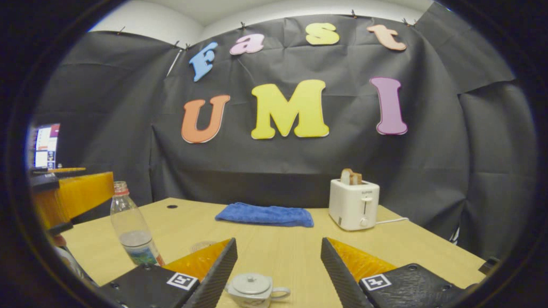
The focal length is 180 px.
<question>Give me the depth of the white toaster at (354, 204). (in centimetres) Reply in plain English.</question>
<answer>Looking through the camera, the white toaster at (354, 204) is about 44.8 centimetres away.</answer>
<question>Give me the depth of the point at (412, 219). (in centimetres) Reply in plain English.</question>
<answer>Looking through the camera, the point at (412, 219) is about 53.9 centimetres away.</answer>
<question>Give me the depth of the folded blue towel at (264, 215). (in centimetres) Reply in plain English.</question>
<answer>Looking through the camera, the folded blue towel at (264, 215) is about 59.6 centimetres away.</answer>
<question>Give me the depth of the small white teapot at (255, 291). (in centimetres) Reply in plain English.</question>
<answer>Looking through the camera, the small white teapot at (255, 291) is about 15.2 centimetres away.</answer>
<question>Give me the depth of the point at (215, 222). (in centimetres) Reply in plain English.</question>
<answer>Looking through the camera, the point at (215, 222) is about 54.9 centimetres away.</answer>
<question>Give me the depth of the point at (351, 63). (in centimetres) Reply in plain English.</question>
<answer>Looking through the camera, the point at (351, 63) is about 68.0 centimetres away.</answer>
